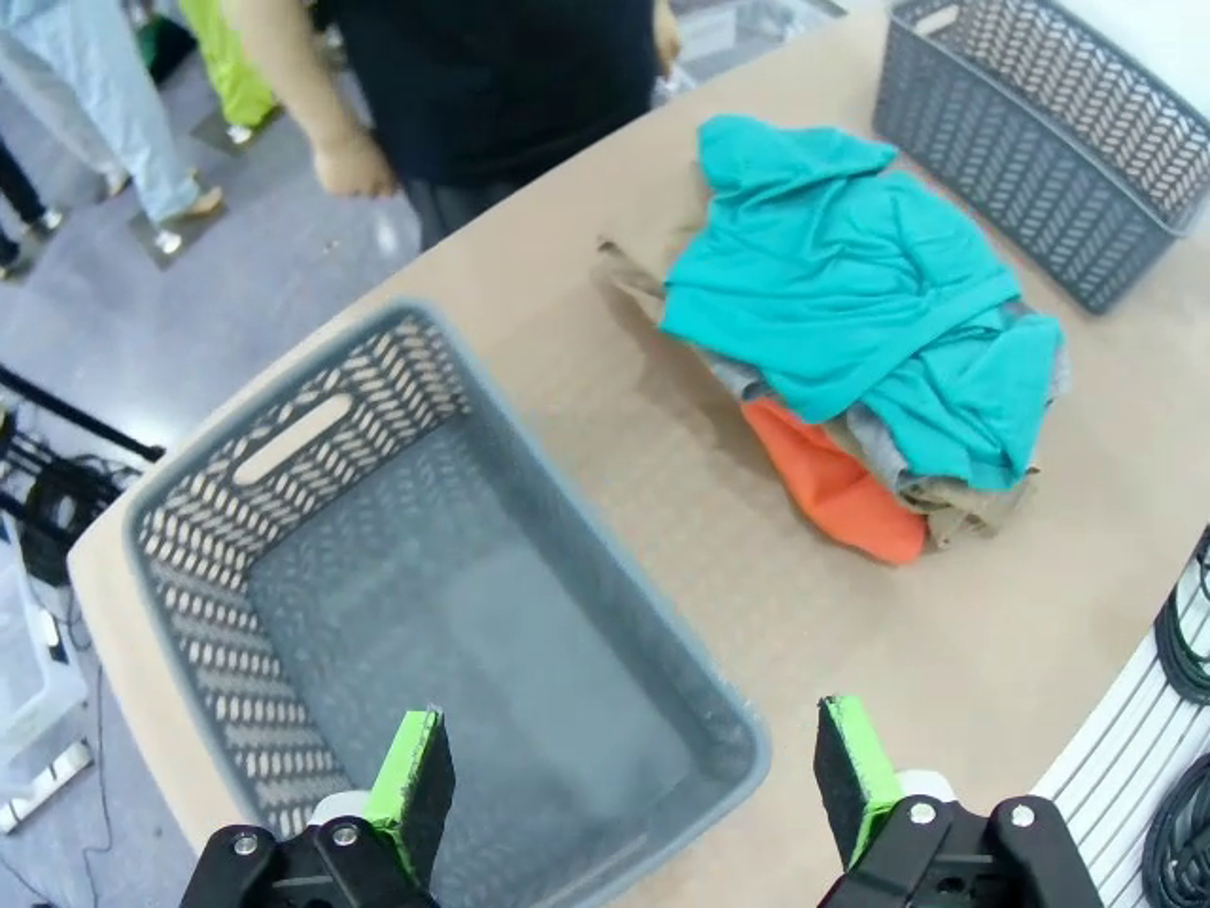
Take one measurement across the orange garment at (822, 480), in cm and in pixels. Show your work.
True size ~ 14.6 cm
Opposite edges: (741, 410), (913, 558)
Size in the image = sqrt((913 - 741)**2 + (558 - 410)**2) = 227 px
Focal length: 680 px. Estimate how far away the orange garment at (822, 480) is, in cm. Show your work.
Distance from the camera = focal length * true size / size in the image = 680 * 14.6 / 227 = 43.7 cm
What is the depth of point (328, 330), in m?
0.49
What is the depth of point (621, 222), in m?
0.43
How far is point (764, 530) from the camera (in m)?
0.43
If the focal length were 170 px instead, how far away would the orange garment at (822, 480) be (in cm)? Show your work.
Distance from the camera = focal length * true size / size in the image = 170 * 14.6 / 227 = 10.9 cm
